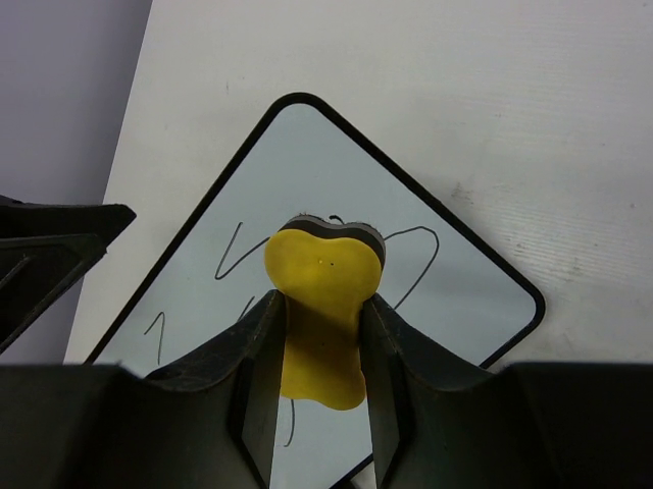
[request] Let me check the distance from the surface at x=229, y=316 to the yellow eraser at pixel x=325, y=266. Round it. Tell me briefly.
[reply] Best guess: 15 centimetres.
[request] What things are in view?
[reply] Black gripper fingers, a yellow object, a black-edged white board, a pale surface.
[request] Please compute the straight-line distance between the surface at x=602, y=436 and the surface at x=420, y=275. Round it. Tell me briefly.
[reply] Approximately 21 centimetres.
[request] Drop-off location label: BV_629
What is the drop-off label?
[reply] The drop-off label is BV_629.
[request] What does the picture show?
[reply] A black gripper holds a yellow object with a dark edge over a white board with thin dark pen marks, on a pale surface.
[request] Which one is more in the foreground, the yellow eraser at pixel x=325, y=266 or the surface at x=229, y=316? Tell me briefly.
[reply] The yellow eraser at pixel x=325, y=266, I think.
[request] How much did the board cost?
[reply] Can't tell from the photo.
